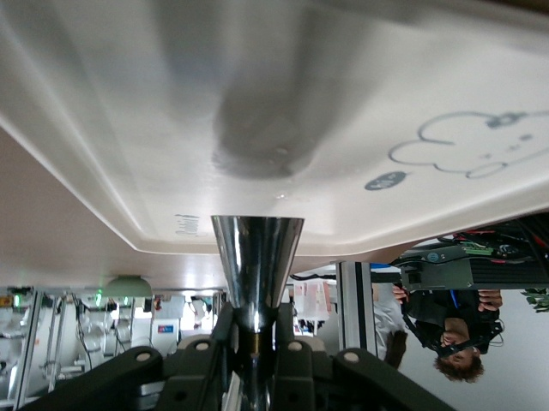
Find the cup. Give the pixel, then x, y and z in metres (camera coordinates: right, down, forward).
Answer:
(257, 261), at (-0.008, 0.020, 0.128)

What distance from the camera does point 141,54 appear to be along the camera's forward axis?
0.07m

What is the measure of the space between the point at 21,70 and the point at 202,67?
4.3 centimetres

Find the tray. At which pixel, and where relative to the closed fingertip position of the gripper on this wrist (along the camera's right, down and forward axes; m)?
(360, 103), offset (0.035, -0.093, -0.067)

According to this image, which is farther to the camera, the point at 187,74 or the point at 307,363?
the point at 307,363

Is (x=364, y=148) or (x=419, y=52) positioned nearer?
(x=419, y=52)

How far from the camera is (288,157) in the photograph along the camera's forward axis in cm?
13.4

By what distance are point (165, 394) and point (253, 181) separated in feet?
0.32

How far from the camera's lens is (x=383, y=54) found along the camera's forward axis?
77 mm

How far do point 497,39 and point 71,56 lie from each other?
0.314 ft

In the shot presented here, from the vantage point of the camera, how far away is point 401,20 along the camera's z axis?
6.8 cm

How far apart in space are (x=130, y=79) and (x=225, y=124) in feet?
0.10

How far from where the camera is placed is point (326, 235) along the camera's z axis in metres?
0.31

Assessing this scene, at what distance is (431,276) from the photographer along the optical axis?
0.45 metres

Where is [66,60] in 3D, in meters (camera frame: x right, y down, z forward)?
(-0.049, -0.035, 0.076)

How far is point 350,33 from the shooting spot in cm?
7.0

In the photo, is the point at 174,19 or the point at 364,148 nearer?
the point at 174,19

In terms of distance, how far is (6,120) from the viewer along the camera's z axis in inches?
3.36

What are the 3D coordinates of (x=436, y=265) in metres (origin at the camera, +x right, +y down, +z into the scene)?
(0.207, 0.074, 0.431)
